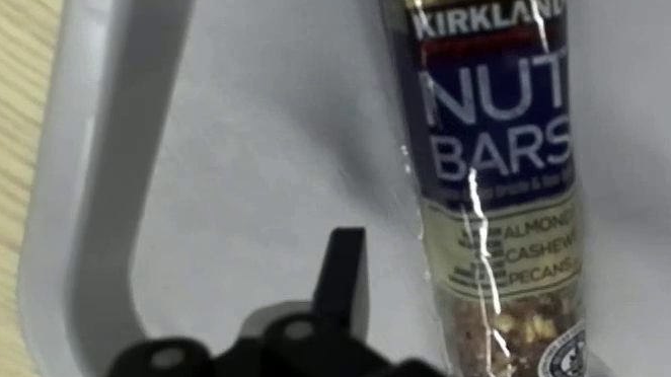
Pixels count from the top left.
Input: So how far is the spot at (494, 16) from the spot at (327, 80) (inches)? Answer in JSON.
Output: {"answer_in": 1.7}
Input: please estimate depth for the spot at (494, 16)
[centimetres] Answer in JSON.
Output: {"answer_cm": 13.8}
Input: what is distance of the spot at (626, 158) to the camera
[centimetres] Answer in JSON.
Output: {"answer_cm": 17.0}
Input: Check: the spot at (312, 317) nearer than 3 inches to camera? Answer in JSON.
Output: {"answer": false}
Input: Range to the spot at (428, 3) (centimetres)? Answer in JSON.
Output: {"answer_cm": 13.9}
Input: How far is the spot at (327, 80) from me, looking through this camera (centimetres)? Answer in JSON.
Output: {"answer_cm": 16.5}
